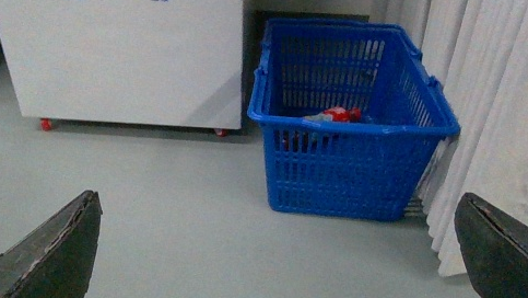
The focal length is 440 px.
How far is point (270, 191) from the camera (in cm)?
84.0
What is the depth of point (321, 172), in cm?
79.9
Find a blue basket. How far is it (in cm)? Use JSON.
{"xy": [361, 170], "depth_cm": 78.4}
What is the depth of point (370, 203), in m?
0.828
